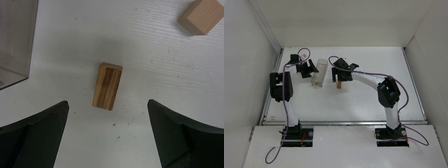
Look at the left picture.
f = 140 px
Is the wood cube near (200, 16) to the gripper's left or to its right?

Right.

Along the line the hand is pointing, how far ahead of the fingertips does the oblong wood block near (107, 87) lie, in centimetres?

3.5 centimetres.

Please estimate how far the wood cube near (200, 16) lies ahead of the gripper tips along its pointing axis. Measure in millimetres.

67 millimetres.

